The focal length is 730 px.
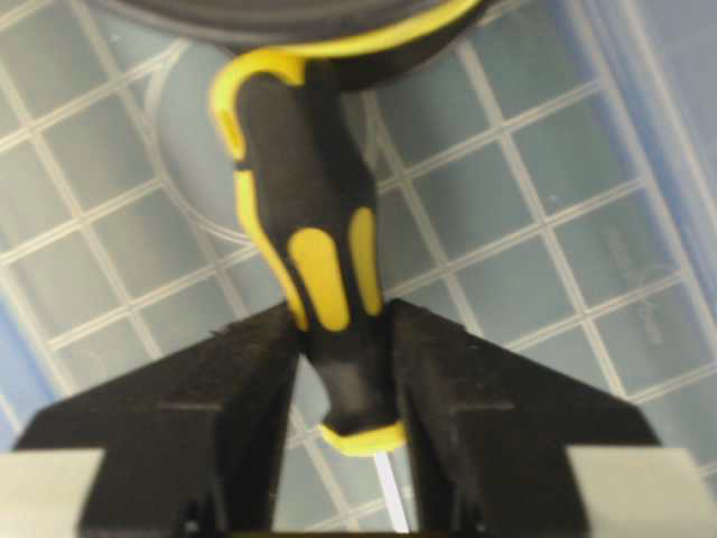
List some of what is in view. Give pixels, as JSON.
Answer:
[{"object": "yellow-and-black handle", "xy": [307, 223]}]

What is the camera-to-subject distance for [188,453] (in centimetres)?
8.0

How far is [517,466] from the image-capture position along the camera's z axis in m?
0.08

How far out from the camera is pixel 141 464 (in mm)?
79

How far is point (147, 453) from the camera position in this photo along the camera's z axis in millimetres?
79

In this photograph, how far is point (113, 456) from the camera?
0.08m

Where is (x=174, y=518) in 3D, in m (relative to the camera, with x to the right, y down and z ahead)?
(-0.019, 0.025, 0.077)

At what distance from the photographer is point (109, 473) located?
0.256 ft

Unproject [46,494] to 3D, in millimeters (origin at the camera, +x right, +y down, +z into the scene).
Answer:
(-32, 23, 77)

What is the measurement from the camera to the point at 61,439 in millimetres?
81

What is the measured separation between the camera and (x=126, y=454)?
0.260ft
